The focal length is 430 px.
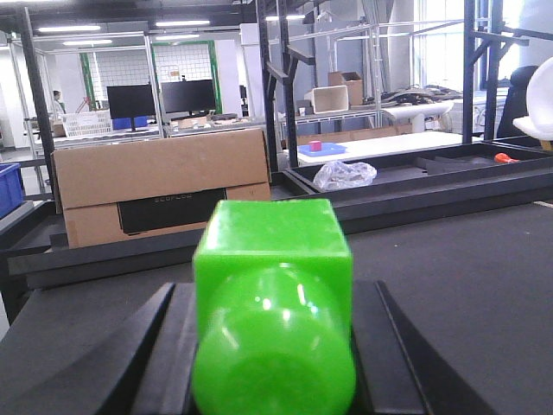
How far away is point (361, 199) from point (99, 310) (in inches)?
31.21

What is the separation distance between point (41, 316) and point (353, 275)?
0.596m

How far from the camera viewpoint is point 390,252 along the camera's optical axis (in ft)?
3.051

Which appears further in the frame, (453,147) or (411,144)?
(411,144)

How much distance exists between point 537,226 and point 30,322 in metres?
1.083

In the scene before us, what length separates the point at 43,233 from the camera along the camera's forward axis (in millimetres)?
1462

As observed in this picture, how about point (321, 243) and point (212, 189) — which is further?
point (212, 189)

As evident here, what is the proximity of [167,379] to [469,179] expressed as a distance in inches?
56.50

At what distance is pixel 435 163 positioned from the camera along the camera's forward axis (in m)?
1.961

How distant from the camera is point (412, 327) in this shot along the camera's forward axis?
0.318ft

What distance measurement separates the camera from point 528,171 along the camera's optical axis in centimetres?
137.1

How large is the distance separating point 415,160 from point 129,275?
5.145ft

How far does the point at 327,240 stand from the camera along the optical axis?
9.3cm

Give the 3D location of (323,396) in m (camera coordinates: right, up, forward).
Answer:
(0.010, -0.036, 0.074)

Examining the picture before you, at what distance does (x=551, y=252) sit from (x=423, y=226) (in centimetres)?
26.9

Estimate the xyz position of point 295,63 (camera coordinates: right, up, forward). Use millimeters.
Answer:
(127, 536, 1844)

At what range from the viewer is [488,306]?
0.696 m

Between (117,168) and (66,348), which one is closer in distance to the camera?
(66,348)

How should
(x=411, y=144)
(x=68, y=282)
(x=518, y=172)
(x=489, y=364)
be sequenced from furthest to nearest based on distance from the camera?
(x=411, y=144) > (x=518, y=172) > (x=68, y=282) > (x=489, y=364)

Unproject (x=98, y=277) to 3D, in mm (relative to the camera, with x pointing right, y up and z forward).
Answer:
(-361, -194, 929)

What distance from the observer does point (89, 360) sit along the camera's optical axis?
0.083 m

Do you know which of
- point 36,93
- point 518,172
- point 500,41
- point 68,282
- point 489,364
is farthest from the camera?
point 500,41

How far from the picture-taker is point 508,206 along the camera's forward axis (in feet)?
3.750
